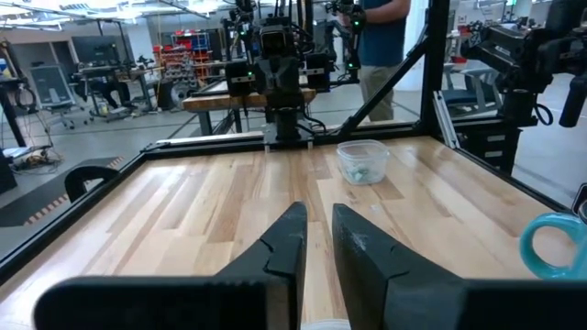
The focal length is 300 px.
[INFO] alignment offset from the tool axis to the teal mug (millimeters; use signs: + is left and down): [-223, 75]
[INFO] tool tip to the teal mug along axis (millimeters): 126
